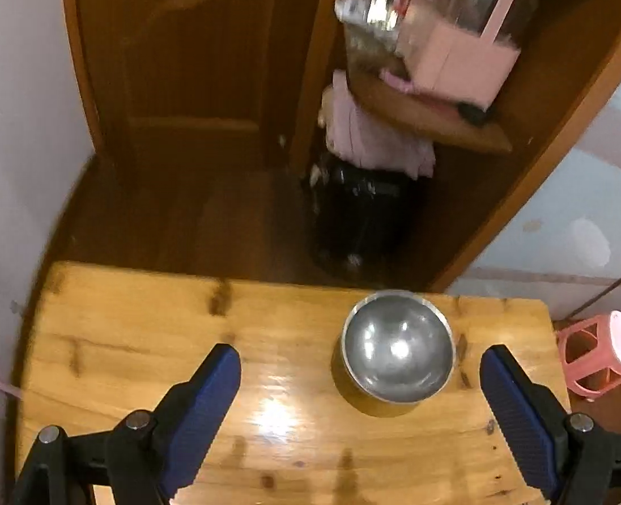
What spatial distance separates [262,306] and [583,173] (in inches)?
24.46

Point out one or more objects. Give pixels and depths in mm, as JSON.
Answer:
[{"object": "knotty wooden table", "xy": [301, 496], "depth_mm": 267}, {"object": "steel bowl", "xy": [396, 352], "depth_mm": 325}, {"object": "pink basket", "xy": [464, 54], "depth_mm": 497}]

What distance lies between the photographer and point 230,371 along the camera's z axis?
10.9 centimetres

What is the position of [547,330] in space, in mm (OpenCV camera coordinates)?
(326, 111, 397)

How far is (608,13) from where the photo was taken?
0.868 feet

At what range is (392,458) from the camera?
0.968 feet

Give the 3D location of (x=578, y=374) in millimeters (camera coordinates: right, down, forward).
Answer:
(947, 446, 927)

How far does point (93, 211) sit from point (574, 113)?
1.482 meters

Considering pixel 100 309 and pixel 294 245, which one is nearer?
pixel 100 309

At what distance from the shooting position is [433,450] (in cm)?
30.2

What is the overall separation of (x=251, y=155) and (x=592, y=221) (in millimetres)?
1191

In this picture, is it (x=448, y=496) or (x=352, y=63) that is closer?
(x=448, y=496)

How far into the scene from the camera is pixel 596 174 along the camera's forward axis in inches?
19.80

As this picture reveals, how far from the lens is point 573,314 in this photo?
1147mm

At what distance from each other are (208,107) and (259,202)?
1.340 feet

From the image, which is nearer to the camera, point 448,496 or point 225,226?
point 448,496

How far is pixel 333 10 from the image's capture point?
835 mm

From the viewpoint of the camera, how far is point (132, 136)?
4.047 feet
